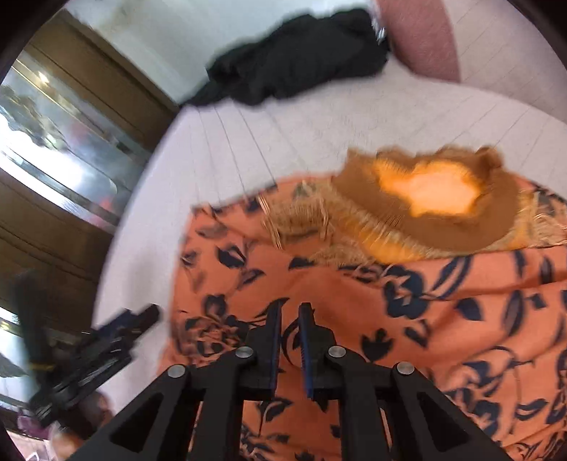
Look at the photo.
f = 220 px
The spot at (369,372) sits 0.06 m from the camera.
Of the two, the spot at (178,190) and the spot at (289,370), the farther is the spot at (178,190).
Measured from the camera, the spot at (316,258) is 0.17 m away.
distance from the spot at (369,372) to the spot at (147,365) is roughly 0.29 m
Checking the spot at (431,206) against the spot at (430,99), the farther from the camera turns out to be the spot at (430,99).
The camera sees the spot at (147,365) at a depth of 0.21 m.
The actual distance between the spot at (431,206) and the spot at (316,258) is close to 0.10 m.
